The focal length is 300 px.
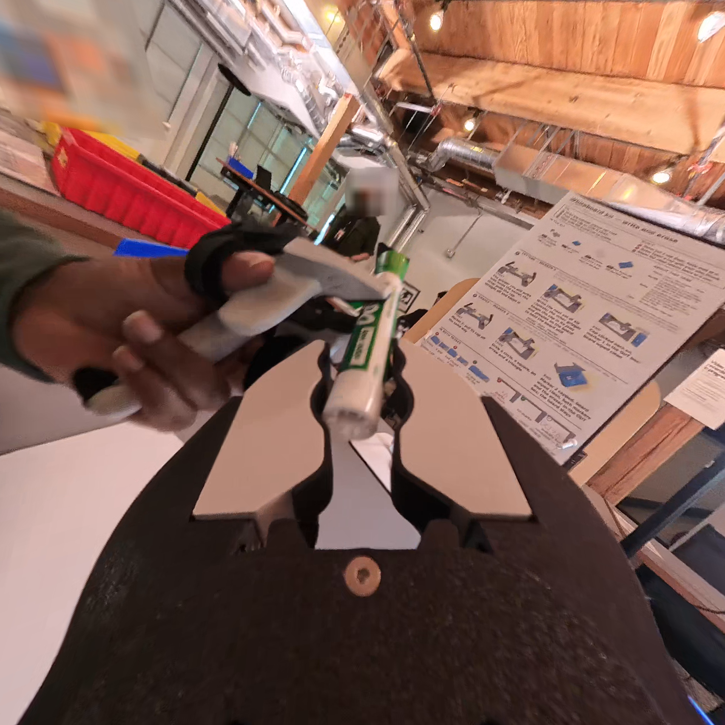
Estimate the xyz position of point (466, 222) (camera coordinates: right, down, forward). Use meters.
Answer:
(1.664, -2.240, 4.884)

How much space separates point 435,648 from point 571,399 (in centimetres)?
48.1

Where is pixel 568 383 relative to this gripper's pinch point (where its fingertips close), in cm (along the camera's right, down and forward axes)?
(29.7, 3.8, 29.5)

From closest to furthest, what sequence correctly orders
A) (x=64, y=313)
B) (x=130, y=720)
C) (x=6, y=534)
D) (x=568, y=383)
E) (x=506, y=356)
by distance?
(x=130, y=720) < (x=64, y=313) < (x=6, y=534) < (x=568, y=383) < (x=506, y=356)

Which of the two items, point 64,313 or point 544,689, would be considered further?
point 64,313

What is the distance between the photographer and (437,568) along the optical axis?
50mm

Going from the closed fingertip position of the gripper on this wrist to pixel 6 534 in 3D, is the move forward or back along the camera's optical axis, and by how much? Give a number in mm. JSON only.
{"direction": "forward", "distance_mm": 37}

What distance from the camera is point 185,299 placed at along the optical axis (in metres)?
0.158

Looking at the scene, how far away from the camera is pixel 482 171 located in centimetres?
414.8

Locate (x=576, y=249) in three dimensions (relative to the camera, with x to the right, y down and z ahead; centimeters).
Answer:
(36.0, -19.0, 51.3)

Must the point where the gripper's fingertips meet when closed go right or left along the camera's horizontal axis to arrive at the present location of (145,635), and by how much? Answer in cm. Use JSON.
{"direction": "left", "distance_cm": 3.1}

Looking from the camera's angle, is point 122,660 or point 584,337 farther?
point 584,337

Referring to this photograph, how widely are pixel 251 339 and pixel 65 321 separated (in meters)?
0.087

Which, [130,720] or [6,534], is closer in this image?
[130,720]

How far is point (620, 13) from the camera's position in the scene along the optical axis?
2151 millimetres

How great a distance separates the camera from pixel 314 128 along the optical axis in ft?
15.787

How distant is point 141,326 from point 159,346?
1.1 cm

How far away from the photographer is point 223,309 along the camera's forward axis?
0.132 metres

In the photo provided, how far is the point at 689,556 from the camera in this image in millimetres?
1897

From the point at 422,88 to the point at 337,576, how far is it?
4.762m

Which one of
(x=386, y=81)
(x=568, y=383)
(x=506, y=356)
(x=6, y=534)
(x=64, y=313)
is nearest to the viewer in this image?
(x=64, y=313)

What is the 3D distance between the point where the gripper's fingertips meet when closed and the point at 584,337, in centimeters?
45.5

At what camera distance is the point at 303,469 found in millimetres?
71

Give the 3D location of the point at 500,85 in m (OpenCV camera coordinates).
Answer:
(1.375, -2.767, 3.039)

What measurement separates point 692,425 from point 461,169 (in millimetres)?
4070

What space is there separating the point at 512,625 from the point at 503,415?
5.2 cm

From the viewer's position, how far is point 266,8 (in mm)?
4009
